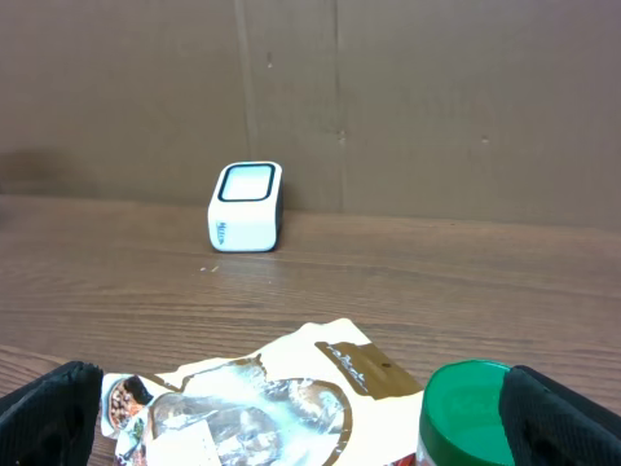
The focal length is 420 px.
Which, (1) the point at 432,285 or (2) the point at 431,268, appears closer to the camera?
(1) the point at 432,285

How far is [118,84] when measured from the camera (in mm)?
700

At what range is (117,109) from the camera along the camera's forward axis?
722 millimetres

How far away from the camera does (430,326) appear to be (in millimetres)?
398

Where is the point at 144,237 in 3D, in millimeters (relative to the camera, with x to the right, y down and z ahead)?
(-248, 7, 620)

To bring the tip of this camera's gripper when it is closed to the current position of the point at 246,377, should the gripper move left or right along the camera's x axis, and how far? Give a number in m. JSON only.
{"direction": "left", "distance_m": 0.047}

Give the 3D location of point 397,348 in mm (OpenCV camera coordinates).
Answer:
(77, 102, 373)

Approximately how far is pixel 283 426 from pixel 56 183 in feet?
2.60

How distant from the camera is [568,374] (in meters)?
0.33

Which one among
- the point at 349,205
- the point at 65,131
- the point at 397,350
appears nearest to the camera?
the point at 397,350

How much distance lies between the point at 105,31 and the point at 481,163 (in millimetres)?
617

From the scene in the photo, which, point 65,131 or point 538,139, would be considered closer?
point 538,139

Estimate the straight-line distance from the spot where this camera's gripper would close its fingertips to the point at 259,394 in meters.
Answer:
0.23

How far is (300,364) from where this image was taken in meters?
0.33

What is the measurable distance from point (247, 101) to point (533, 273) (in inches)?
17.94

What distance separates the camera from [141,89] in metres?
0.69

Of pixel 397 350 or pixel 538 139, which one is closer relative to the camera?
pixel 397 350

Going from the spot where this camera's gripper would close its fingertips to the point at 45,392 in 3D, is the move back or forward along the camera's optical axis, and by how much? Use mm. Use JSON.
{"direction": "back", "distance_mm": 19}

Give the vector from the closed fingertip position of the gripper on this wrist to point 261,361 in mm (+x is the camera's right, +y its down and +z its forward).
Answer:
(-36, 68, 239)

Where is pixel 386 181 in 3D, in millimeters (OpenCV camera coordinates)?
(112, -76, 626)

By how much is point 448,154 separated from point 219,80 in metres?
0.36

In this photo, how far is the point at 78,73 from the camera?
0.72m

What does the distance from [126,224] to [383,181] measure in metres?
0.41

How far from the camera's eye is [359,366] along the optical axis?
1.088 feet

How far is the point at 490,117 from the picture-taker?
0.55m

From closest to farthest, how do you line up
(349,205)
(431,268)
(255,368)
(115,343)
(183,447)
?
(183,447), (255,368), (115,343), (431,268), (349,205)

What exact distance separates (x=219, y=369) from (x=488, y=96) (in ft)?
1.51
